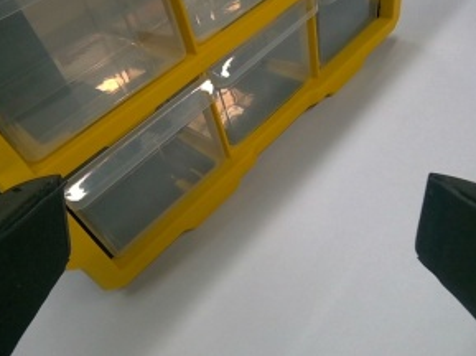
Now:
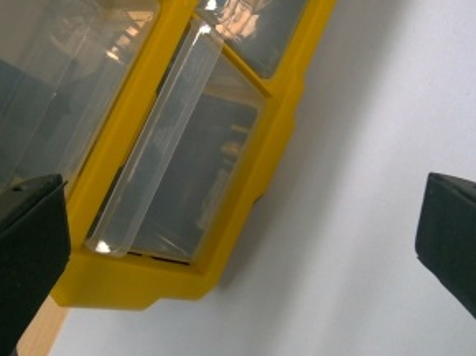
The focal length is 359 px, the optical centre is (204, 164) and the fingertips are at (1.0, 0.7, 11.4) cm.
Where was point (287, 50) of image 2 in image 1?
[252, 133]
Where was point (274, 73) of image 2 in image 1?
[238, 143]
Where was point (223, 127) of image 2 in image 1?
[184, 166]
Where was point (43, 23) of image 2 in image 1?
[85, 33]
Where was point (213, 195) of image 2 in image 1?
[152, 215]
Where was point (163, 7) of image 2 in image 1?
[187, 58]
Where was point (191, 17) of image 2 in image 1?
[201, 73]
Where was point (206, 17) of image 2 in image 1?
[212, 78]
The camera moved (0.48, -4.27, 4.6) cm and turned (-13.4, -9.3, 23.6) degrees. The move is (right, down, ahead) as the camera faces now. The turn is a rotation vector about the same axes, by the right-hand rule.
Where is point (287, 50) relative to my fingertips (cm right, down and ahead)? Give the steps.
In image 1: (252, 133)
Lens distortion: small
Corrected for the turn = (252, 133) rotated by (13.4, 9.3, -23.6) degrees = (280, 14)
Disparity in y = 14 - 50 = -36 px
Pixels from centre = 14 - 164 = -150 px
Depth = (focal length · move down - pixels from centre · move ahead) / disparity = (359 · (-4.27) - (-150) · 4.6) / (-36) = (-1532.93 - (-690)) / (-36) = -842.93 / (-36) = 23.4 cm
Right of the camera = (x - centre x) · depth / focal length = (287 - 204) · 23.4 / 359 = 5.4 cm
Down from the camera = (y - centre y) · depth / focal length = (50 - 164) · 23.4 / 359 = -7.4 cm
From the fingertips = (right, down, depth) - fingertips = (5.4, -7.4, 23.4) - (1.0, 0.7, 11.4) = (4.4, -8.1, 12.0) cm
Would closing now pinch that exact spot? no
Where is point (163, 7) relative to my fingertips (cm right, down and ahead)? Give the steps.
In image 1: (187, 58)
Lens distortion: small
Corrected for the turn = (187, 58) rotated by (13.4, 9.3, -23.6) degrees = (182, -33)
Disparity in y = -33 - 7 = -40 px
Pixels from centre = -33 - 164 = -197 px
Depth = (focal length · move down - pixels from centre · move ahead) / disparity = (359 · (-4.27) - (-197) · 4.6) / (-40) = (-1532.93 - (-906.2)) / (-40) = -626.73 / (-40) = 15.7 cm
Right of the camera = (x - centre x) · depth / focal length = (163 - 204) · 15.7 / 359 = -1.8 cm
Down from the camera = (y - centre y) · depth / focal length = (7 - 164) · 15.7 / 359 = -6.9 cm
From the fingertips = (right, down, depth) - fingertips = (-1.8, -6.9, 15.7) - (1.0, 0.7, 11.4) = (-2.8, -7.6, 4.3) cm
Would closing now pinch that exact spot? no
